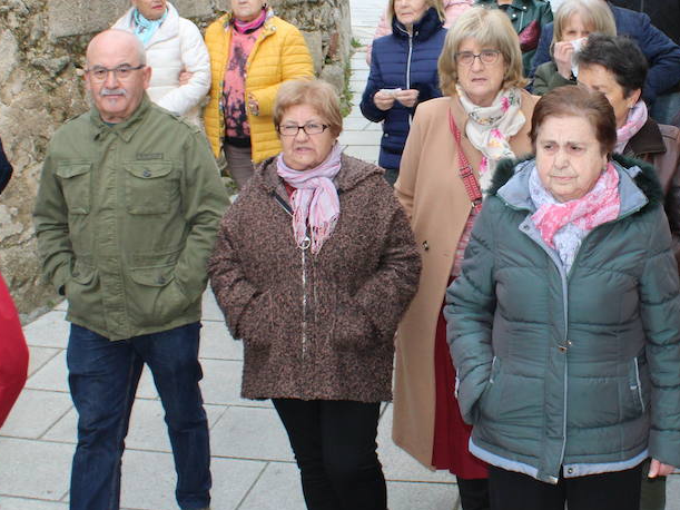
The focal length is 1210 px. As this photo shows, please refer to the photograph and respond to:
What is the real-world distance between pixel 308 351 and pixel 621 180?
1072mm

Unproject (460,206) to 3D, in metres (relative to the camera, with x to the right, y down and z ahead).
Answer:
(0.37, -0.15, 3.74)

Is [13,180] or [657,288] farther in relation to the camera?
[13,180]

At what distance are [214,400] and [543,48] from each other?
223 cm

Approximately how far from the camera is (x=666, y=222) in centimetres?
298

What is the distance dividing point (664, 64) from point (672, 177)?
1966 millimetres

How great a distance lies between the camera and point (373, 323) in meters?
3.53

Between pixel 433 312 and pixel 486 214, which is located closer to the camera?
pixel 486 214

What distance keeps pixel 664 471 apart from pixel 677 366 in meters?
0.27

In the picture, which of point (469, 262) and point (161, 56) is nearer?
point (469, 262)

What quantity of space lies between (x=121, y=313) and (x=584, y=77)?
1.55m

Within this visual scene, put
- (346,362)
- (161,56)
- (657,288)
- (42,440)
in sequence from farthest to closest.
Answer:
(161,56)
(42,440)
(346,362)
(657,288)

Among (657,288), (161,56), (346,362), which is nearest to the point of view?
(657,288)

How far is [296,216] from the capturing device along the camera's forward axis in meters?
3.54

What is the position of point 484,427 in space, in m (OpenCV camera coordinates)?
(0.36, 0.43, 3.04)

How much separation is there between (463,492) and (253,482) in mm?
1064

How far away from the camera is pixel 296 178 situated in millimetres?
3549

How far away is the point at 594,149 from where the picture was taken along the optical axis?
2.89 metres

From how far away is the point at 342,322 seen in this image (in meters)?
3.52

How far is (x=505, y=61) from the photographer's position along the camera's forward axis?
12.5 ft

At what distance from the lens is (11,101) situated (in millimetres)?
6321

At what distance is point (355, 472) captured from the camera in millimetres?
3644

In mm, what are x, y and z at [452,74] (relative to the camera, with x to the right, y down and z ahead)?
(365, -589, 3910)
